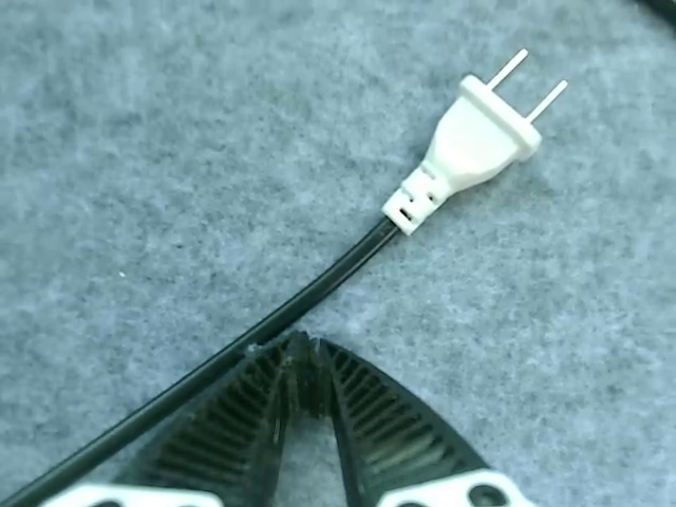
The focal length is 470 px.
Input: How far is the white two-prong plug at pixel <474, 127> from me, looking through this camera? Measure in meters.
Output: 0.118
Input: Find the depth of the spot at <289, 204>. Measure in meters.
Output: 0.129
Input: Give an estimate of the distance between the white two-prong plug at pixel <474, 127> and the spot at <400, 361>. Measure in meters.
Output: 0.063
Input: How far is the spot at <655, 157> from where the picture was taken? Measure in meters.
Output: 0.134
